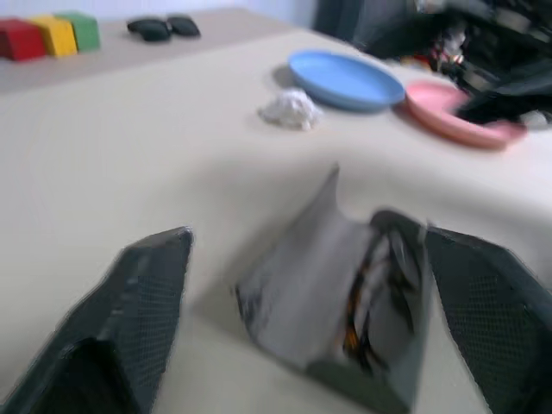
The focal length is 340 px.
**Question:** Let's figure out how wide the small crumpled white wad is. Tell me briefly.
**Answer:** The width across the small crumpled white wad works out to 5 centimeters.

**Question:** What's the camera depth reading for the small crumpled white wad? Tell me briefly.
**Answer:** Measured from the camera, the small crumpled white wad is 39 centimeters away.

